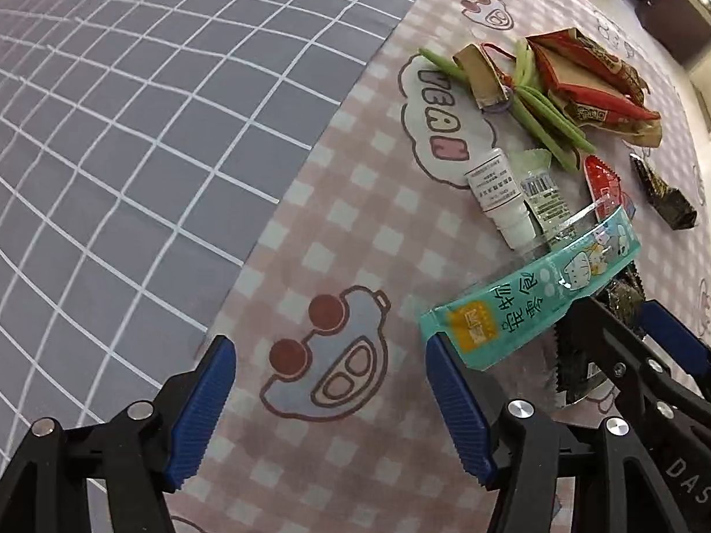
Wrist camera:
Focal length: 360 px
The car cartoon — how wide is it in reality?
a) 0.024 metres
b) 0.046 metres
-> b
